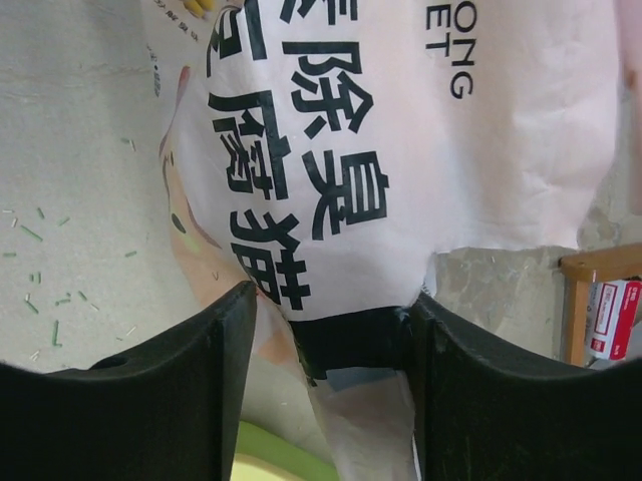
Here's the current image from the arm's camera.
- Next, the distance between pixel (469, 324) and pixel (2, 287).
A. 27.7 centimeters
B. 49.8 centimeters
- A
- What's the straight distance from pixel (43, 178) over to pixel (422, 438)?
A. 112.5 centimeters
B. 11.9 centimeters
C. 25.2 centimeters
D. 53.3 centimeters
- C
- Depth reading at pixel (43, 178)?
A. 13.4 centimeters
B. 23.4 centimeters
- B
- For the log: distance between pixel (103, 241) and pixel (446, 84)?
A. 22.8 centimeters
B. 16.1 centimeters
- A
- Can you tell me whether pixel (469, 324) or pixel (103, 241) is closer to the camera?
A. pixel (469, 324)
B. pixel (103, 241)
- A
